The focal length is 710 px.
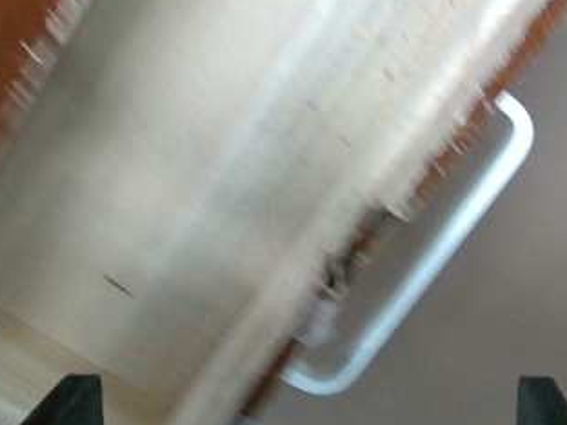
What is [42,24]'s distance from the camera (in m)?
0.237

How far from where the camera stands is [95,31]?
0.318 metres

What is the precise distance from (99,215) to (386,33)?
162 mm

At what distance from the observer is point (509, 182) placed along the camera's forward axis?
444mm

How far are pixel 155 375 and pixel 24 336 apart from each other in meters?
0.066

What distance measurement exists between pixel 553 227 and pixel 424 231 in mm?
178

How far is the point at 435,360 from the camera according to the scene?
490mm

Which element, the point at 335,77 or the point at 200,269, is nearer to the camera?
the point at 335,77

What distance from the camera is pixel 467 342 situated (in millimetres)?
483

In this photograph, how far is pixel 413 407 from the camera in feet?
1.651

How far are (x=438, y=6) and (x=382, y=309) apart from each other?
0.459 ft

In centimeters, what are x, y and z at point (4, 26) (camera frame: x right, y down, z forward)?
(-9.2, -6.2, 23.9)

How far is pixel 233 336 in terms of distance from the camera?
1.191 ft

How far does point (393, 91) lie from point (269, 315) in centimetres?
11.5

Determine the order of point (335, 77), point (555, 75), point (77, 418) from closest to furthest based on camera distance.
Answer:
point (77, 418)
point (335, 77)
point (555, 75)

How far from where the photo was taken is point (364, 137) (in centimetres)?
32.7

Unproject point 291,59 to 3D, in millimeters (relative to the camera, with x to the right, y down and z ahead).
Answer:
(4, -70, 318)

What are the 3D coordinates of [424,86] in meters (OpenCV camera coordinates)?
(0.061, -0.054, 0.296)

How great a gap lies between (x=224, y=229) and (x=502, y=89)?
0.157m

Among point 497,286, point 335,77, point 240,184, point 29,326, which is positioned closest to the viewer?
point 335,77

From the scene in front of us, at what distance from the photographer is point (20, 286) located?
14.28 inches

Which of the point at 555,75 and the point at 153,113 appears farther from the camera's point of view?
the point at 555,75
